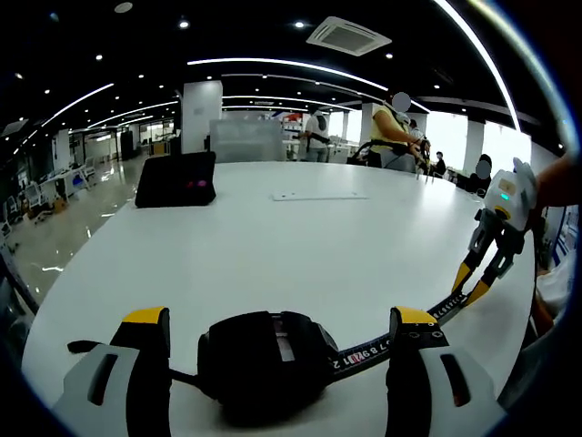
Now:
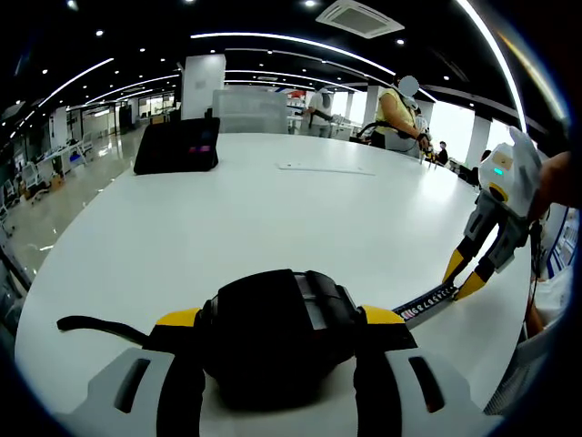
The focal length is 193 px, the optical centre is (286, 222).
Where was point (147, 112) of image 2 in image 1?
[148, 138]
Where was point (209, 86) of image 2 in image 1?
[207, 112]
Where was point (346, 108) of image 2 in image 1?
[343, 128]
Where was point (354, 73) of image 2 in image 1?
[347, 92]
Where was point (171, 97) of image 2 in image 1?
[171, 124]
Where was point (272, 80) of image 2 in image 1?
[268, 104]
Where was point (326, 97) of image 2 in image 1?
[322, 120]
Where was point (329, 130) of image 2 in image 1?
[327, 152]
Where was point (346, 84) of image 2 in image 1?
[341, 103]
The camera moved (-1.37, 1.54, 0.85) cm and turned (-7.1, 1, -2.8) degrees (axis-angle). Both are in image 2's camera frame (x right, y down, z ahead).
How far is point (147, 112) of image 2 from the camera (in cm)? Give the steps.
Same point in image 1: (148, 138)
Lens distortion: too large to triangulate
Depth by eye ≈ 401.9 cm
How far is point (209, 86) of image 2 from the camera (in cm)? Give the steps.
Same point in image 1: (207, 112)
Lens distortion: too large to triangulate
Depth by eye ≈ 371.1 cm
